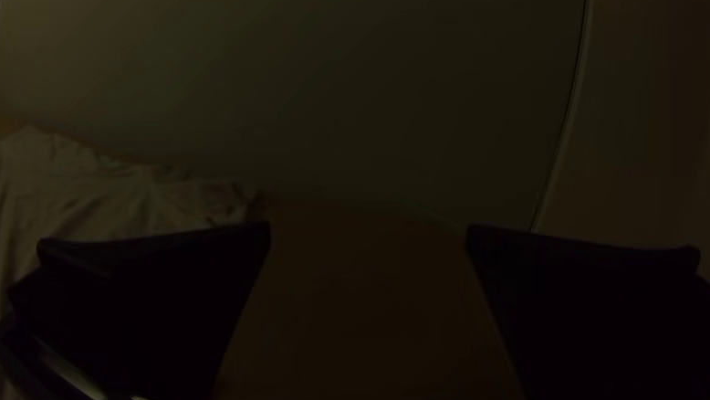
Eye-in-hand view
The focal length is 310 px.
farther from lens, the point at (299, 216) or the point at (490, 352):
The point at (299, 216)
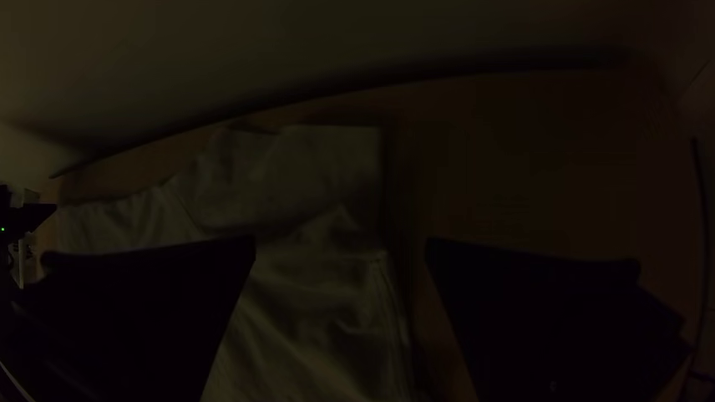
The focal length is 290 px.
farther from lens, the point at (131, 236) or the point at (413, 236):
The point at (131, 236)
